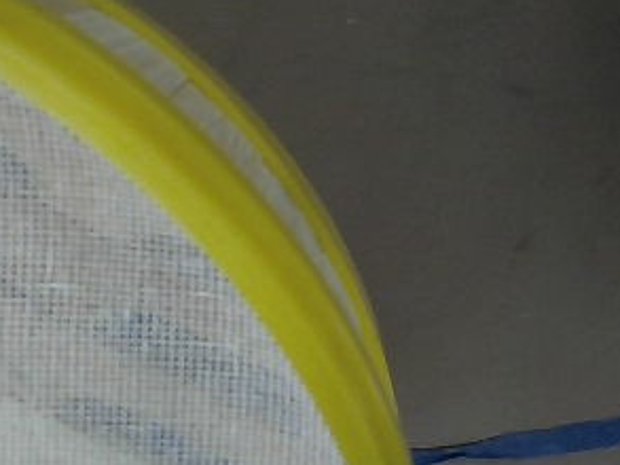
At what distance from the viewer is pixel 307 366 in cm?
12.4

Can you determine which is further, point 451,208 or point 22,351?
point 451,208

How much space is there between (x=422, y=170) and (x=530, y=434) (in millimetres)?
93

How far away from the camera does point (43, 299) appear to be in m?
0.157

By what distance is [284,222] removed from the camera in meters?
0.124

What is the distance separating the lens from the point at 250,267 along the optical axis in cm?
11.9

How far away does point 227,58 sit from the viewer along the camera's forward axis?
0.302 m

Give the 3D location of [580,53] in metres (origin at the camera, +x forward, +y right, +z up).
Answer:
(0.295, 0.081, 0.054)

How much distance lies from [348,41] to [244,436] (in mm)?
167

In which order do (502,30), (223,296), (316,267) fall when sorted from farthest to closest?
(502,30)
(223,296)
(316,267)

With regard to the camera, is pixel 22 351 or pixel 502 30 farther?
pixel 502 30

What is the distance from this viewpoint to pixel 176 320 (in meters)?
0.155

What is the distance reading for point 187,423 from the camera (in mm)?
161

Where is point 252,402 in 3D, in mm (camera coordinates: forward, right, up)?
(158, -9, -27)

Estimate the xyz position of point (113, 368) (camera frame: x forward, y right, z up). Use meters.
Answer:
(0.160, -0.032, -0.022)

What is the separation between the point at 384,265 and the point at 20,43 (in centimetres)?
20.7

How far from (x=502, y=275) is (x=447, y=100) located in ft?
0.188

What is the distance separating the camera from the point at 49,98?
0.370 feet

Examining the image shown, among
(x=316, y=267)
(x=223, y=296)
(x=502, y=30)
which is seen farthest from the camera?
(x=502, y=30)

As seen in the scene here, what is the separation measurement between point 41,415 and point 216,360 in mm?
32

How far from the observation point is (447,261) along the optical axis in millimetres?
307

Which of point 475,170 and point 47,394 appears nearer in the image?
point 47,394
